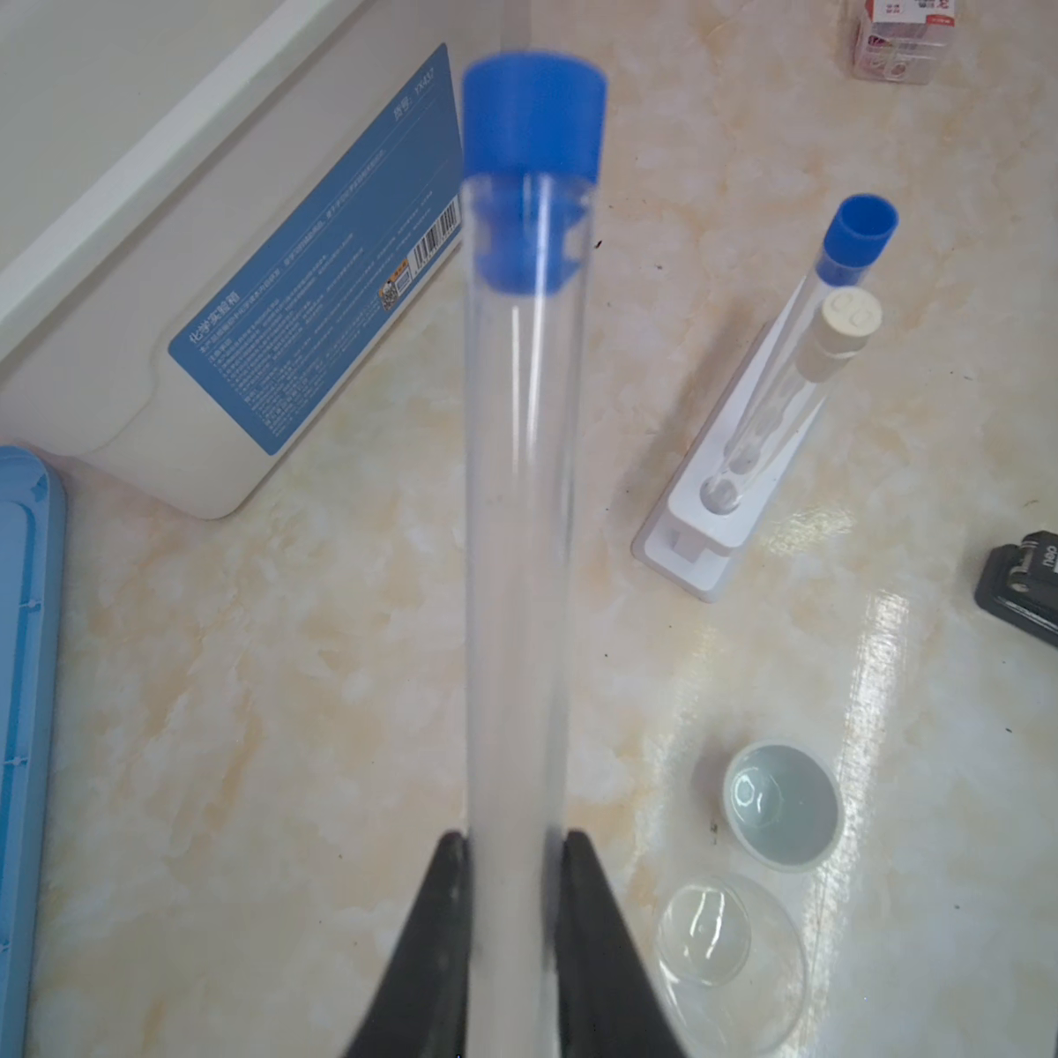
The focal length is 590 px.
the blue cap at (535, 97) depth estimate: 2 inches
